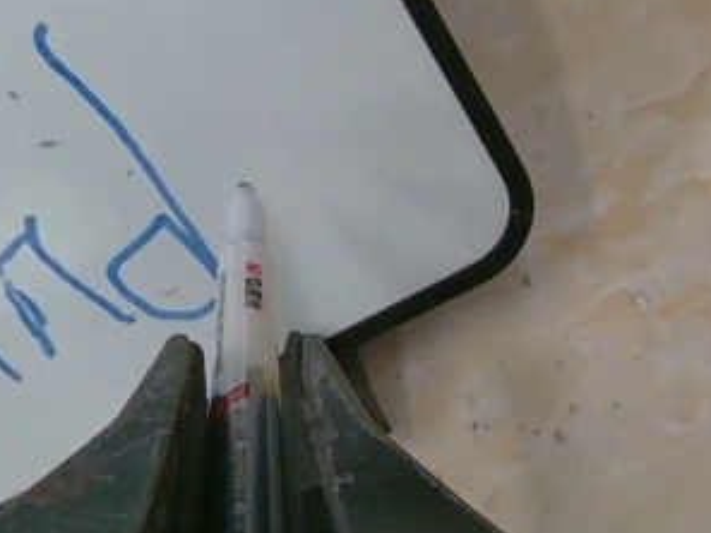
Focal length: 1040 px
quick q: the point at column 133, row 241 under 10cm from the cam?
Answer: no
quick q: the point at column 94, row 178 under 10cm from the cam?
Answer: no
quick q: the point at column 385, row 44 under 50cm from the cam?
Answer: yes
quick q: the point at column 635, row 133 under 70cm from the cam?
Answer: yes
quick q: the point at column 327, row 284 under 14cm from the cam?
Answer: no
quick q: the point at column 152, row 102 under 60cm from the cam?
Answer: yes
